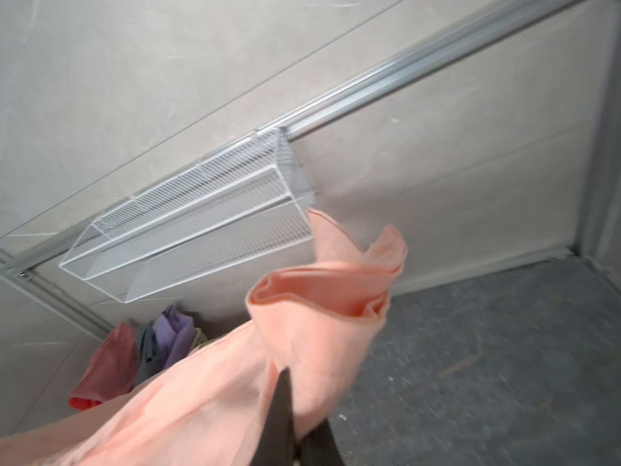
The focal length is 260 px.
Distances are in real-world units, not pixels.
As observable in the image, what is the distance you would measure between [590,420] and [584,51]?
17.15 inches

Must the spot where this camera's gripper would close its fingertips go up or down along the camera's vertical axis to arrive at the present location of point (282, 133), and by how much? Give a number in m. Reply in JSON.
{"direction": "up", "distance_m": 0.185}

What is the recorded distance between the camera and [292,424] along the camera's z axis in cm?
7.0

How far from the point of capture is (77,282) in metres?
0.653

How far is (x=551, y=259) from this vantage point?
52.1 centimetres

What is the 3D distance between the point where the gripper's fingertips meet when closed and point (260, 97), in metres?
0.362

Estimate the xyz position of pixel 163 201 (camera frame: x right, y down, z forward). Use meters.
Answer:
(-0.261, -0.052, 0.447)

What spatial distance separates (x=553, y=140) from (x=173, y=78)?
55.9cm

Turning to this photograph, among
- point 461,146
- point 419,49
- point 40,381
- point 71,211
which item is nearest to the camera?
point 419,49

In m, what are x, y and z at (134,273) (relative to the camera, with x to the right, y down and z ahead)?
(-0.377, 0.082, 0.540)

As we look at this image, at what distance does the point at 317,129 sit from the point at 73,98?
0.364 m

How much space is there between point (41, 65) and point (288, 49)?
1.132 ft

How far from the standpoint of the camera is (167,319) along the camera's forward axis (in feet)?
2.045

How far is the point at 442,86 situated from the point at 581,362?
426mm

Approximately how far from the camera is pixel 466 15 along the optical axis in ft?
1.013

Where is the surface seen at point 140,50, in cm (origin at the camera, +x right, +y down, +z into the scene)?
(-22.4, -22.4, 33.2)

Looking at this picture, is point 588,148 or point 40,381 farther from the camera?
point 40,381

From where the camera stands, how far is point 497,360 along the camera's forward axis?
44.1 cm

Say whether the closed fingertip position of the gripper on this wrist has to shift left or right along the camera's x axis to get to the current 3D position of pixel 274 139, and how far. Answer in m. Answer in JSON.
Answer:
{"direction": "left", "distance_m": 0.048}

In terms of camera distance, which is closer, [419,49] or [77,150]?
[419,49]

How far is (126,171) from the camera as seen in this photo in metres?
0.444

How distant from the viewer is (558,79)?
1.156 feet

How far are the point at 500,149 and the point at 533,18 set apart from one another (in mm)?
158

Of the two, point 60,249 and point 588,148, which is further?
point 60,249

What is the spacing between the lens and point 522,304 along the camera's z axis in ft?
1.594

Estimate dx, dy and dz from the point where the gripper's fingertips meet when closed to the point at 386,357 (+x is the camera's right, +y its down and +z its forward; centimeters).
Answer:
(15.1, 17.6, 41.8)

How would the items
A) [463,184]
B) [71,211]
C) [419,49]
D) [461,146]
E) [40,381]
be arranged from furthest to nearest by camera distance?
1. [40,381]
2. [71,211]
3. [463,184]
4. [461,146]
5. [419,49]
